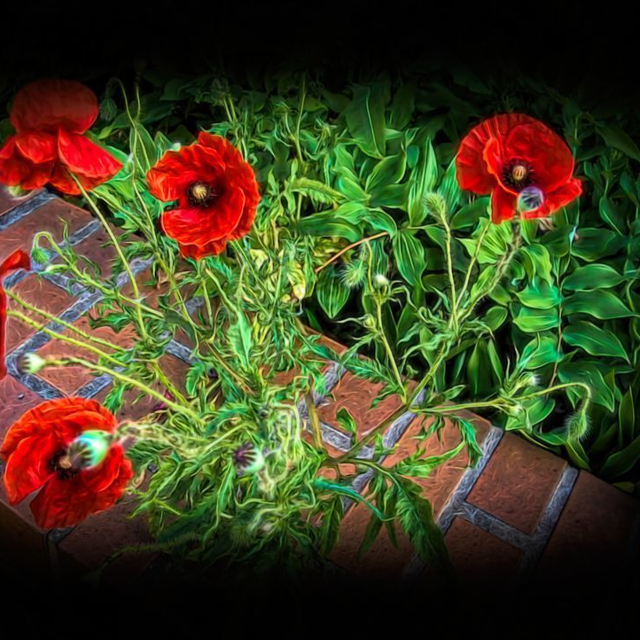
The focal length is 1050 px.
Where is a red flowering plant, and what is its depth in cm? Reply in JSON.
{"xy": [257, 292], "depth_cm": 78.0}
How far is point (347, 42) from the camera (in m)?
0.993
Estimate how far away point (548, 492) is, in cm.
84.2
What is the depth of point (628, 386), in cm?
91.8
